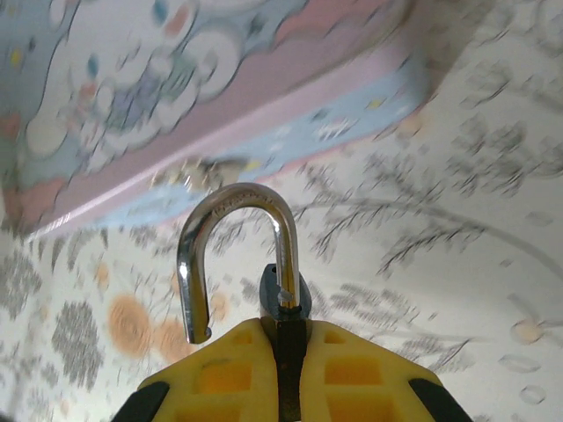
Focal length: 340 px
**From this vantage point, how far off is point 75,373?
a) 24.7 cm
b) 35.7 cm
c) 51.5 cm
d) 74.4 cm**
a

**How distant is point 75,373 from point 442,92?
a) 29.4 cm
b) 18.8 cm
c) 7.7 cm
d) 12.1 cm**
a

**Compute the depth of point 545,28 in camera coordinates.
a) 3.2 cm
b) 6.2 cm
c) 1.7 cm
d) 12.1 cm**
d

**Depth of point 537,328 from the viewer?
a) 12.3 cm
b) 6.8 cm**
a

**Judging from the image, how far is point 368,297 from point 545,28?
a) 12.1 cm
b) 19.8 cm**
a

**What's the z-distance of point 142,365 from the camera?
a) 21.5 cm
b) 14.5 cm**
a

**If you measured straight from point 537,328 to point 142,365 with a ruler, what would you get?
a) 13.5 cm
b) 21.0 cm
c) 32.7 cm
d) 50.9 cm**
b

